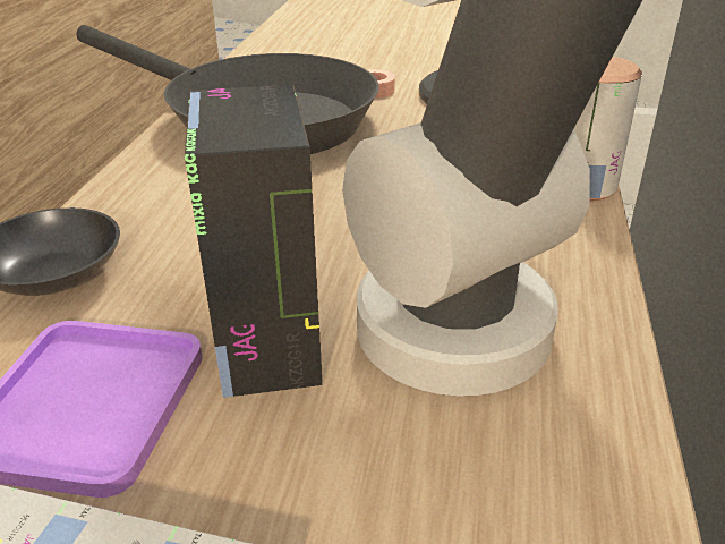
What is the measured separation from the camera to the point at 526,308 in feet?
1.595

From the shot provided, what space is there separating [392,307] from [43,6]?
850 mm

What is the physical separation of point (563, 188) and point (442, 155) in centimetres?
8.6

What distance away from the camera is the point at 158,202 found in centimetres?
68.6

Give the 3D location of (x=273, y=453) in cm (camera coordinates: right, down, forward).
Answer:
(-5.3, 10.8, 42.9)

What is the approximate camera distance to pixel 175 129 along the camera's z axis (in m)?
0.829

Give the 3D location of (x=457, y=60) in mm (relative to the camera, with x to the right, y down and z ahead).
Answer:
(48, -108, 366)

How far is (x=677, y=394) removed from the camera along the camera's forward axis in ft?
4.023

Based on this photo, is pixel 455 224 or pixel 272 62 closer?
pixel 455 224

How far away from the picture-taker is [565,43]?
32.6cm

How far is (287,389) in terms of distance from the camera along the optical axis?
0.473 metres

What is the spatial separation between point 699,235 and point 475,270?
927mm

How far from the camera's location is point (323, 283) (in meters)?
0.573

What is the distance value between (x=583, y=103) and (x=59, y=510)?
0.331 metres

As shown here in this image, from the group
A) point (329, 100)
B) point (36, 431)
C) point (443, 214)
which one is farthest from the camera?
point (329, 100)

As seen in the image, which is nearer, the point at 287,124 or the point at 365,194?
the point at 287,124

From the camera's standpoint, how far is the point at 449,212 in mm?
387
